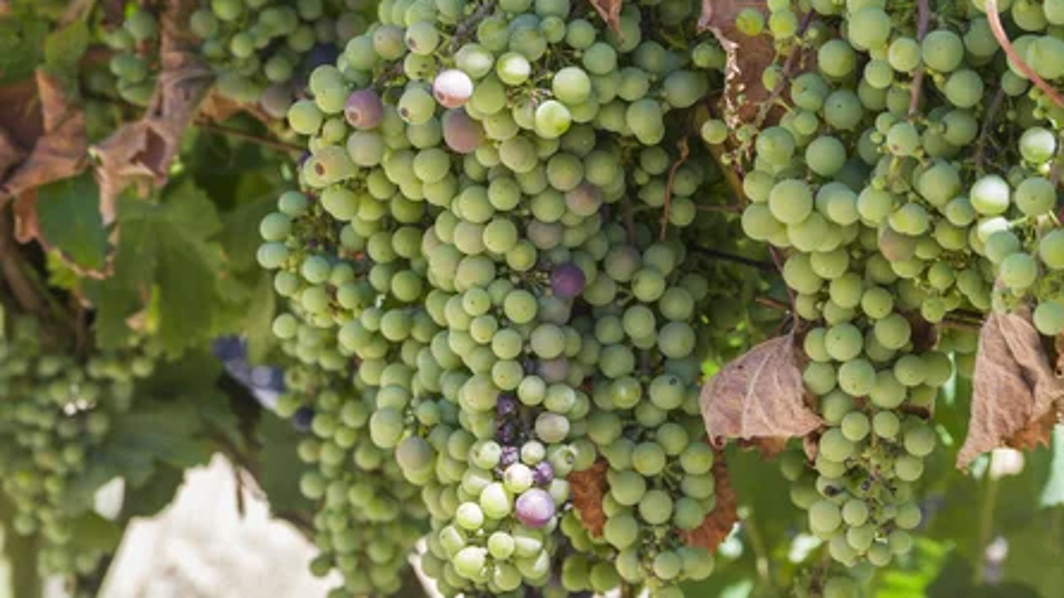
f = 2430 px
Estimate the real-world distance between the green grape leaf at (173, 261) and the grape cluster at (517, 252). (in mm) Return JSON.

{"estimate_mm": 373}

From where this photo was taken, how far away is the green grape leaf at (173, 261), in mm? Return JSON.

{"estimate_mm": 1081}

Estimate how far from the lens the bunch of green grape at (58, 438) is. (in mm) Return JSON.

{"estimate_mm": 1176}

